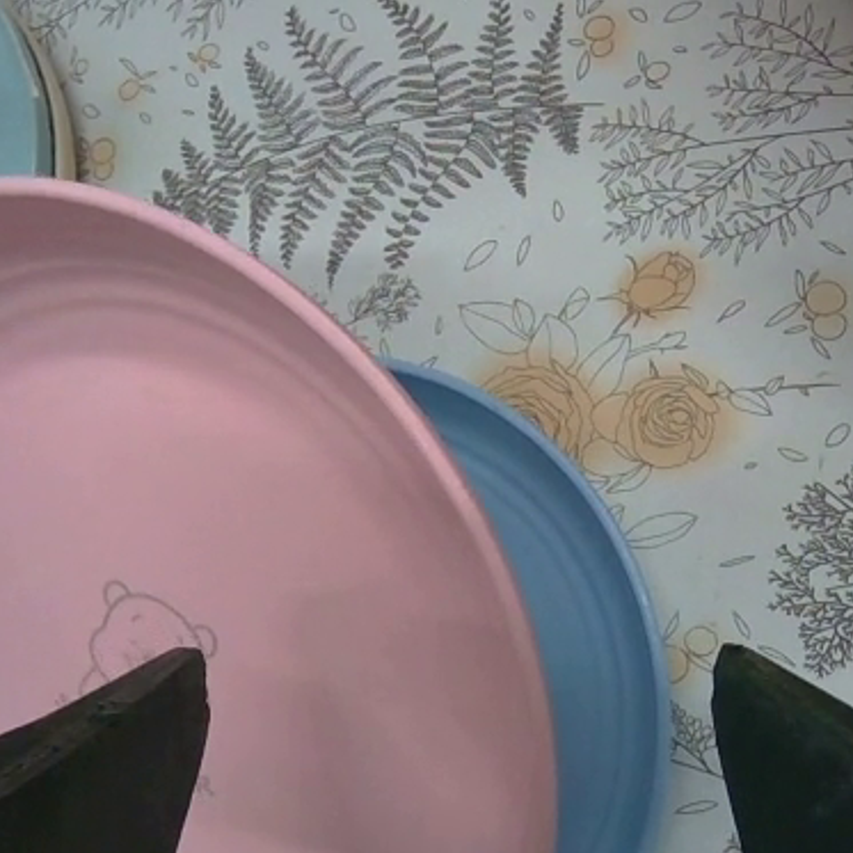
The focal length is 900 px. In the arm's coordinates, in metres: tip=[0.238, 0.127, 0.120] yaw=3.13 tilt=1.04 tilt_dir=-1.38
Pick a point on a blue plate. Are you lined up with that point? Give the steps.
Blue plate: pixel (586, 595)
Where the gripper would land if lowered straight down: (472, 670)
Gap right in the image: about 0.001 m
Gap up in the image: about 0.021 m
Image right, in the arm's axes = (cos(yaw), sin(yaw)) = (cos(3.13), sin(3.13)) = (-1.000, 0.012)
Image up, in the arm's axes = (-sin(yaw), cos(yaw)) = (-0.012, -1.000)
Move = gap right * image right + gap up * image up = 0.001 * (-1.000, 0.012) + 0.021 * (-0.012, -1.000) = (-0.001, -0.021) m
Goal = tip + move = (0.238, 0.127) + (-0.001, -0.021) = (0.237, 0.106) m
Length of the move = sqrt((-0.001)^2 + (-0.021)^2) = 0.021 m
Lined up (within 0.02 m)? 0.021 >= 0.02, so no
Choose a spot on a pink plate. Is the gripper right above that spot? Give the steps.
Pink plate: pixel (33, 389)
Where the gripper would land if lowered straight down: (472, 670)
Gap right in the image: about -0.091 m
Gap up in the image: about 0.057 m
Image right, in the arm's axes = (cos(yaw), sin(yaw)) = (cos(3.13), sin(3.13)) = (-1.000, 0.012)
Image up, in the arm's axes = (-sin(yaw), cos(yaw)) = (-0.012, -1.000)
Move = gap right * image right + gap up * image up = -0.091 * (-1.000, 0.012) + 0.057 * (-0.012, -1.000) = (0.090, -0.058) m
Goal = tip + move = (0.238, 0.127) + (0.090, -0.058) = (0.328, 0.069) m
Length of the move = sqrt(0.090^2 + (-0.058)^2) = 0.107 m
Lined up (within 0.02 m)? 0.107 >= 0.02, so no
